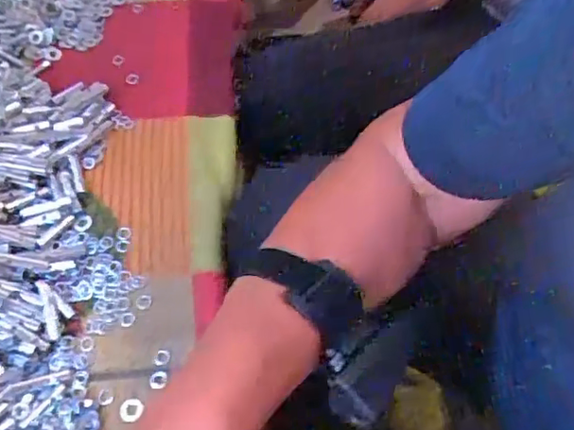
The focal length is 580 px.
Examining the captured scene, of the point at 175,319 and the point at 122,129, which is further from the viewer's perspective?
the point at 122,129

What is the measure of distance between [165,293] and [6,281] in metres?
0.129

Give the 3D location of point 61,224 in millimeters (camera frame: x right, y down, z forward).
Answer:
(-201, 9, 497)

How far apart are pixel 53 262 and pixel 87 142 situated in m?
0.130

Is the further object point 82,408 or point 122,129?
point 122,129

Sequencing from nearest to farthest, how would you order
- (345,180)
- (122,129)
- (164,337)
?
(345,180), (164,337), (122,129)

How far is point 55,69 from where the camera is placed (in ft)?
1.951

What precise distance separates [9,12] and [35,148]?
0.208 meters

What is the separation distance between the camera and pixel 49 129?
532 mm

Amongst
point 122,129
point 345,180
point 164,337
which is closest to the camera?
point 345,180

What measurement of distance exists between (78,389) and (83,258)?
0.111 meters

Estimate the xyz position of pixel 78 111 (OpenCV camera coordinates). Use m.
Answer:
(-0.205, -0.102, 0.549)

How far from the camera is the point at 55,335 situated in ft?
1.463

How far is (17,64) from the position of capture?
23.17 inches

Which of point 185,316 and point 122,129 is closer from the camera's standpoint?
point 185,316

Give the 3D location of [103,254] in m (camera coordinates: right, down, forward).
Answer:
(-0.160, 0.035, 0.490)

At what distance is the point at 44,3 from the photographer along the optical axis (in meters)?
0.633

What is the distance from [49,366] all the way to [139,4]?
0.424 meters

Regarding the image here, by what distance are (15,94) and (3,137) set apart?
0.193ft

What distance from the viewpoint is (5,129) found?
0.514 metres

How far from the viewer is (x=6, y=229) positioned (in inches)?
18.62

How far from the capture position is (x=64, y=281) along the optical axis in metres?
0.474

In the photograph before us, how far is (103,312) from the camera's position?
0.462 m
